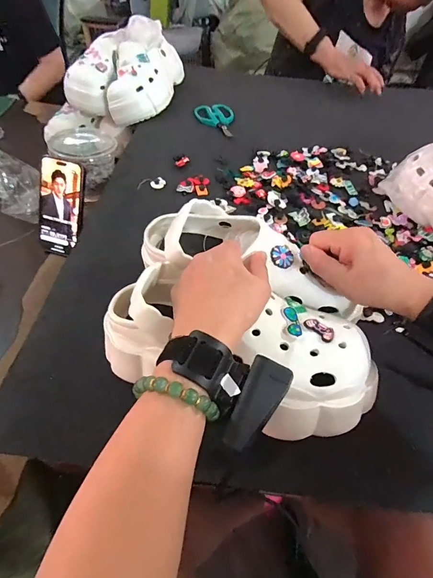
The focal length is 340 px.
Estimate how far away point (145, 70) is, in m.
0.681
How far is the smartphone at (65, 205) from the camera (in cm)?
59.1
